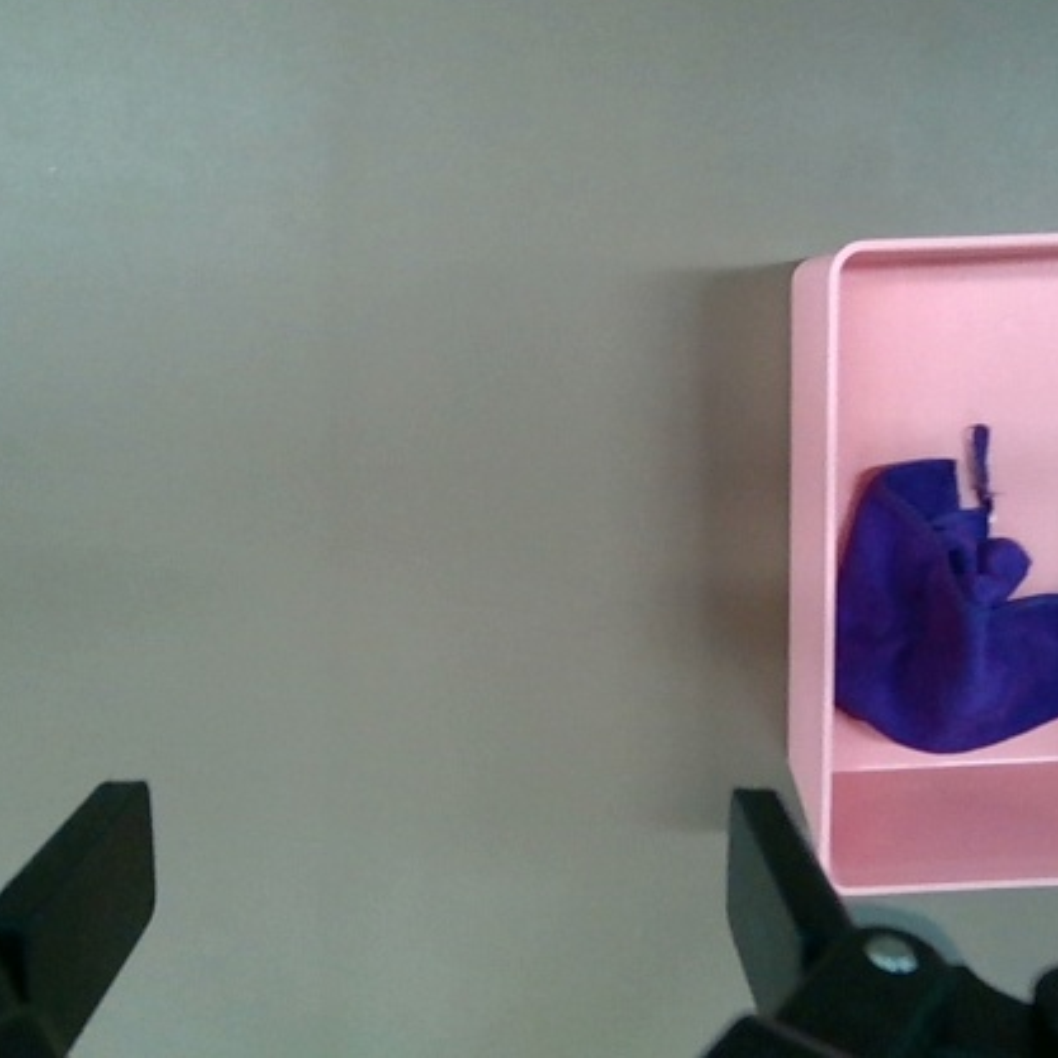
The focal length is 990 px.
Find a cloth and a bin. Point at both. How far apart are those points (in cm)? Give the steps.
Cloth: pixel (955, 640), depth ≈ 52.3 cm
Bin: pixel (813, 602), depth ≈ 50.3 cm
Gap in the image plane ≈ 8.6 cm
Depth gap = 52.3 - 50.3 = 2.0 cm
Straight-line distance = sqrt(gap in the image plane^2 + depth gap^2) = sqrt(8.6^2 + 2.0^2) = 8.8 cm
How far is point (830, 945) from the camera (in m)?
0.11
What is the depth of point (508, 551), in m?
0.56
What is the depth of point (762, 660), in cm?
57.6
